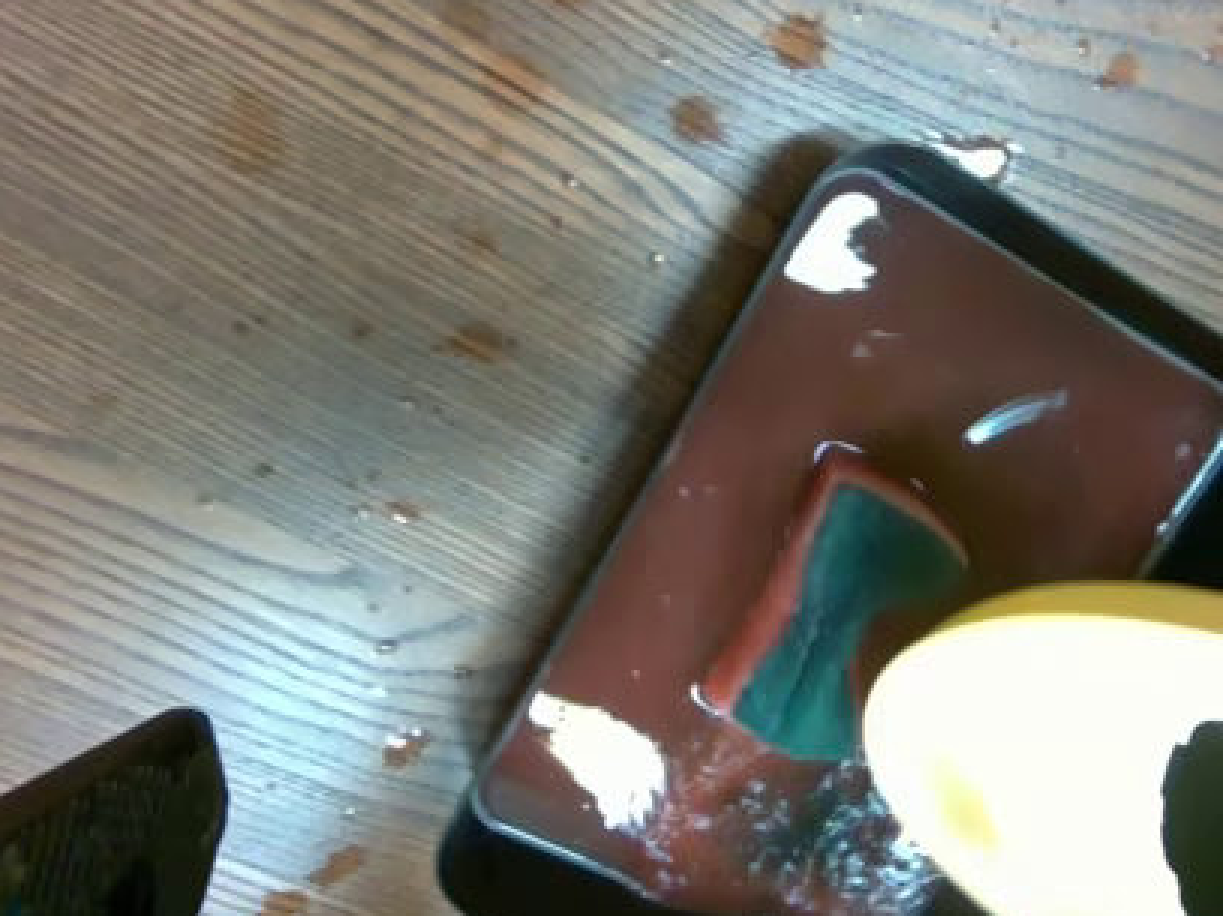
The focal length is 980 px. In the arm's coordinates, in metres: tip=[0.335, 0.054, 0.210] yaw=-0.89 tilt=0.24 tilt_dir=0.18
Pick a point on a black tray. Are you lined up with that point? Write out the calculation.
Black tray: pixel (518, 887)
Going straight down, the gripper lands at: (614, 360)
Error right in the picture ≈ -0.035 m
Error up in the picture ≈ -0.179 m
Picture right, in the arm's axes = (cos(yaw), sin(yaw)) = (cos(-0.89), sin(-0.89)) = (0.629, -0.777)
Picture up, in the arm's axes = (-sin(yaw), cos(yaw)) = (0.777, 0.629)
Move = error right × picture right + error up × picture up = -0.035 × (0.629, -0.777) + (-0.179) × (0.777, 0.629) = (-0.161, -0.085) m
Goal = tip + move = (0.335, 0.054) + (-0.161, -0.085) = (0.174, -0.031) m
Distance to move = √((-0.161)² + (-0.085)²) = 0.182 m
Lined up (within 0.02 m)? 0.182 ≥ 0.02, so no
